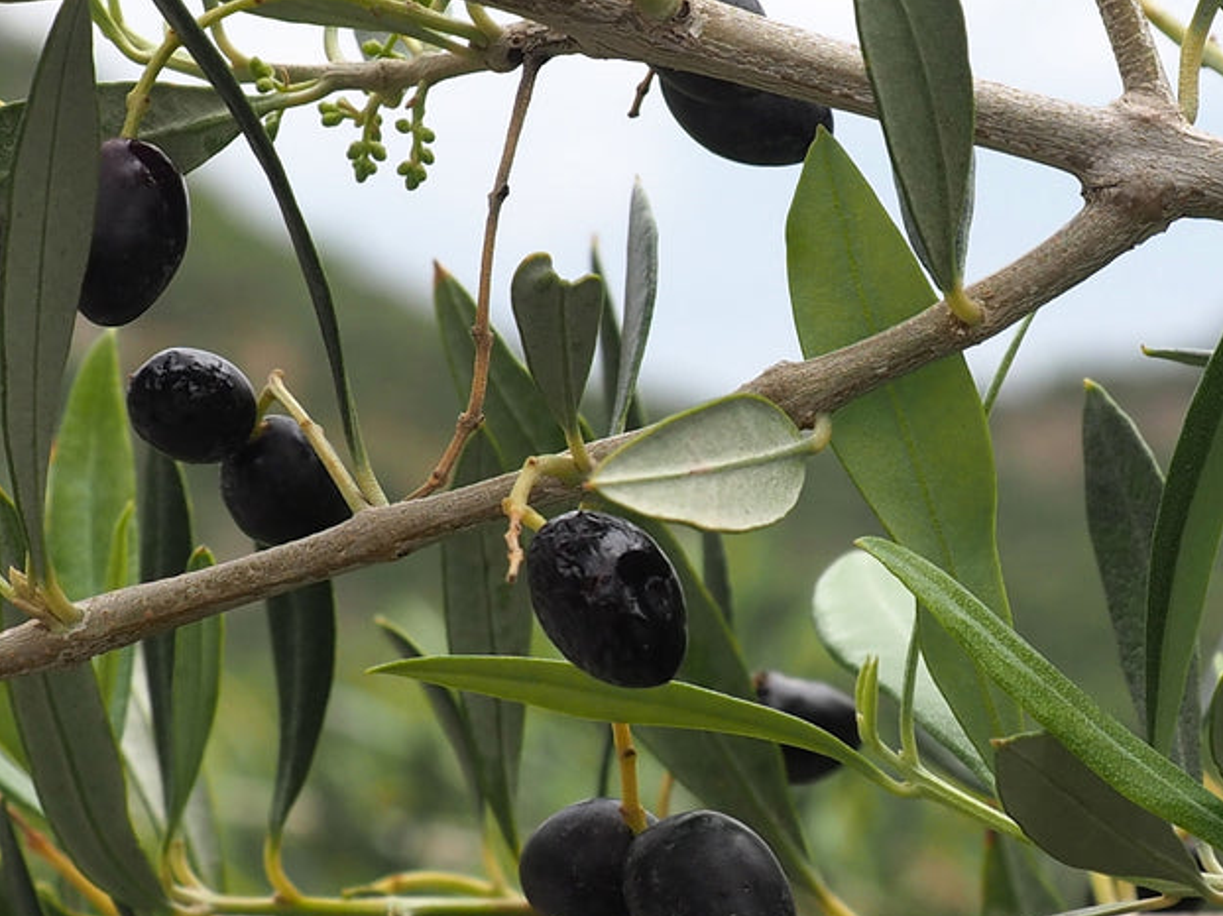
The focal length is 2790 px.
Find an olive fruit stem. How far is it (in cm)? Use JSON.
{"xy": [325, 449], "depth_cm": 26.7}
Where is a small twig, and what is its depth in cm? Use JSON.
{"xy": [486, 289], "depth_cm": 26.0}
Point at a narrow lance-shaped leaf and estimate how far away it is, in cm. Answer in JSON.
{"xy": [907, 413], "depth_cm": 26.8}
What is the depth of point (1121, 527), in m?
0.299
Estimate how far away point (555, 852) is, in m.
0.293
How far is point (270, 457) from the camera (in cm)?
28.7
